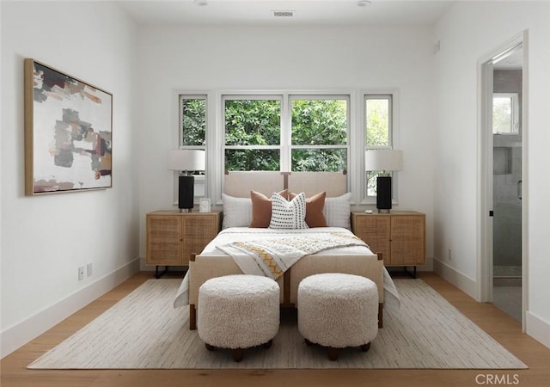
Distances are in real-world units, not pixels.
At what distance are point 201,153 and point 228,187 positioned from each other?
540 millimetres

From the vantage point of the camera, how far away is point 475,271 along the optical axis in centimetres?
420

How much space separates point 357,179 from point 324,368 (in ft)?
10.6

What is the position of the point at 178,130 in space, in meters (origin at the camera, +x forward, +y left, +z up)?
(5.52, 1.20, 0.78)

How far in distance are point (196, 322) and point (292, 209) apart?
175cm

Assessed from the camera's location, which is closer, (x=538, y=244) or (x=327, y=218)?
(x=538, y=244)

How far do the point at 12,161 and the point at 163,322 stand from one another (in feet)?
5.24

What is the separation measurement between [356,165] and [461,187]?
53.4 inches

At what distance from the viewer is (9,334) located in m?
2.85

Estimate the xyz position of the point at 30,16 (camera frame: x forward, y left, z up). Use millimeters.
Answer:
(3123, 1719, 1241)

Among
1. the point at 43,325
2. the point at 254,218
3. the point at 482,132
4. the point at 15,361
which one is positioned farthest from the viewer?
the point at 254,218

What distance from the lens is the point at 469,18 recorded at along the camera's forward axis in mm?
4328

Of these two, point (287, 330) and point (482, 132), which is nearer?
point (287, 330)

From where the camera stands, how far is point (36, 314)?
3180 mm

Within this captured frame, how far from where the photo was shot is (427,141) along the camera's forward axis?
5.46 meters

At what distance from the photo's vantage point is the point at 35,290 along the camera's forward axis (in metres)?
3.18

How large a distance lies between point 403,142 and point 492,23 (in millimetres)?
1868

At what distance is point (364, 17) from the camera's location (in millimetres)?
5156

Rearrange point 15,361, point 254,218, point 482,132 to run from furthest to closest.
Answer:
point 254,218 → point 482,132 → point 15,361

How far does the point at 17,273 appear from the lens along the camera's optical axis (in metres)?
2.97

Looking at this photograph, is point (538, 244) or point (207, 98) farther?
point (207, 98)

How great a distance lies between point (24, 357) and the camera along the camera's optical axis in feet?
9.20

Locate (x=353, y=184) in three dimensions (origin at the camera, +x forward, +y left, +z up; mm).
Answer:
(5516, -976, 112)
